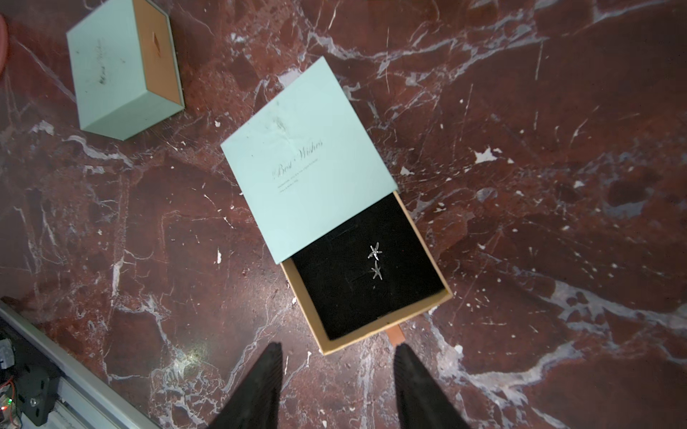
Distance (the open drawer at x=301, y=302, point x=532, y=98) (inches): 7.4
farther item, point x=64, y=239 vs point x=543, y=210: point x=64, y=239
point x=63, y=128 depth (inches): 11.4
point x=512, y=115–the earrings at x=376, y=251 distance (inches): 4.6
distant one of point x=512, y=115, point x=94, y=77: point x=94, y=77
